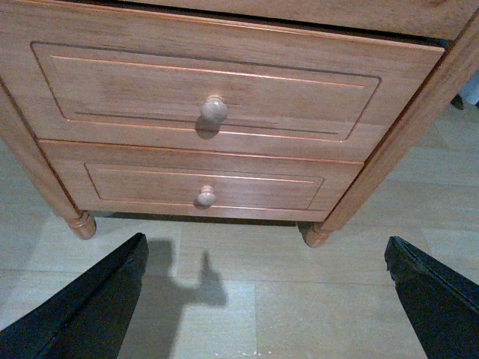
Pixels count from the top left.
Any idea how far the knob @ [213, 108] is from the drawer @ [105, 177], in centimeters? Round it. Reply in plain English.

19 cm or so.

Any idea how wide the knob @ [213, 108] is, in centimeters? Round it. Reply in plain English.

Around 2 cm across.

Give me the range from the camera to the drawer @ [105, 177]. Measure in centimeters. Round it. Reply in plain English.

37 cm.

